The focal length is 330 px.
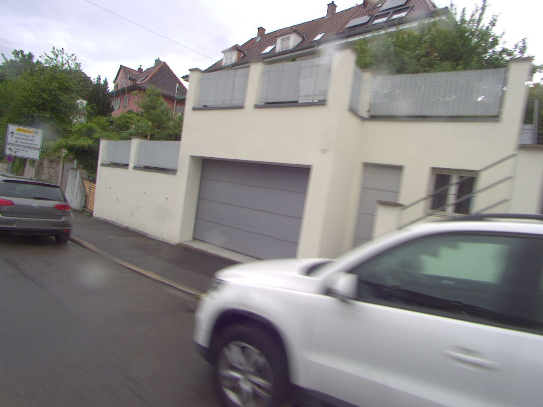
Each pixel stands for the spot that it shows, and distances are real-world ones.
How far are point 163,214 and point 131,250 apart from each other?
7.21 ft

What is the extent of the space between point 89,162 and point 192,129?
11.4 m

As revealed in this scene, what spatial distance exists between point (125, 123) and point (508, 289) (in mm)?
30384

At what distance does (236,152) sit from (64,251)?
4304 millimetres

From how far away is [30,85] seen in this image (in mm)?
29576

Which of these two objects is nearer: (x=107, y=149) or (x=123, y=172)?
(x=123, y=172)

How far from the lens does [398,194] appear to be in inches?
278

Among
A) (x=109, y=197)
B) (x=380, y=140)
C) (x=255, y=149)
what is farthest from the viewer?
(x=109, y=197)

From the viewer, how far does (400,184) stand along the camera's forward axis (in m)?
7.07

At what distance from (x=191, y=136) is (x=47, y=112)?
28.6 meters

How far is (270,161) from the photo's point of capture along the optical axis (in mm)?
7629

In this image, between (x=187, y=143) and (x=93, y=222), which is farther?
(x=93, y=222)

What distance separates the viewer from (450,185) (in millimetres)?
6499

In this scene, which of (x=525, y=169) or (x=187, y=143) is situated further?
(x=187, y=143)

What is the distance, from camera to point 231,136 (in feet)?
27.7

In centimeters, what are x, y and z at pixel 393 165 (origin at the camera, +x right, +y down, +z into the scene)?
(265, -79, 715)

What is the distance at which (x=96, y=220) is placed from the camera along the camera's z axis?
12.5 m

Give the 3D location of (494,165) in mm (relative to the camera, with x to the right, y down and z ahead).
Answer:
(4097, -678, 5929)

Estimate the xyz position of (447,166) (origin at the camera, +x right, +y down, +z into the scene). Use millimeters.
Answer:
(3457, -696, 6386)

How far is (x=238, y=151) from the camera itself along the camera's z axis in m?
8.23

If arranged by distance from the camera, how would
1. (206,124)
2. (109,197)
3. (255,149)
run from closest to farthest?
1. (255,149)
2. (206,124)
3. (109,197)

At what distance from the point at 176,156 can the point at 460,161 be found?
24.3 feet

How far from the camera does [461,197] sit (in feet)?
21.0
